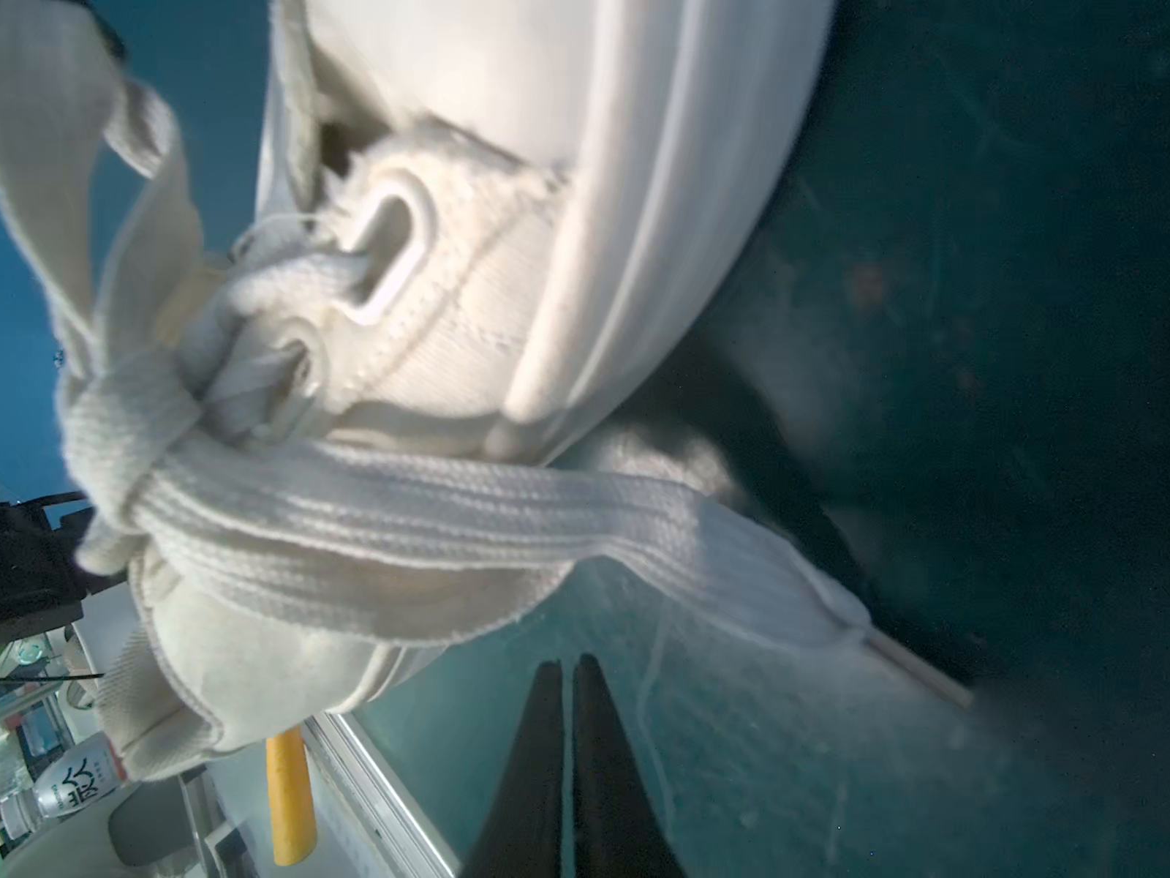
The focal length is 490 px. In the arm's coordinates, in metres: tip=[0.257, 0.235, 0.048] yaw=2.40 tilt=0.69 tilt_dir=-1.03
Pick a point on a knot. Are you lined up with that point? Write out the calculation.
Knot: pixel (132, 413)
Where the gripper would land if it went straight down: (647, 583)
Offset right in the image ≈ -0.047 m
Offset up in the image ≈ 0.052 m
Image right, in the arm's axes = (cos(yaw), sin(yaw)) = (cos(2.40), sin(2.40)) = (-0.737, 0.675)
Image up, in the arm's axes = (-sin(yaw), cos(yaw)) = (-0.675, -0.737)
Move = offset right * image right + offset up * image up = -0.047 * (-0.737, 0.675) + 0.052 * (-0.675, -0.737) = (0.000, -0.070) m
Target = tip + move = (0.257, 0.235) + (0.000, -0.070) = (0.257, 0.165) m
Distance to move = sqrt(0.000^2 + (-0.070)^2) = 0.070 m
Lined up (within 0.02 m)? 0.070 >= 0.02, so no
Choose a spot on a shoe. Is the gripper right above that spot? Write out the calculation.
Shoe: pixel (322, 400)
Where the gripper would land if it went straight down: (647, 583)
Offset right in the image ≈ -0.030 m
Offset up in the image ≈ 0.052 m
Image right, in the arm's axes = (cos(yaw), sin(yaw)) = (cos(2.40), sin(2.40)) = (-0.737, 0.675)
Image up, in the arm's axes = (-sin(yaw), cos(yaw)) = (-0.675, -0.737)
Move = offset right * image right + offset up * image up = -0.030 * (-0.737, 0.675) + 0.052 * (-0.675, -0.737) = (-0.013, -0.059) m
Target = tip + move = (0.257, 0.235) + (-0.013, -0.059) = (0.244, 0.176) m
Distance to move = sqrt((-0.013)^2 + (-0.059)^2) = 0.060 m
Lined up (within 0.02 m)? 0.060 >= 0.02, so no
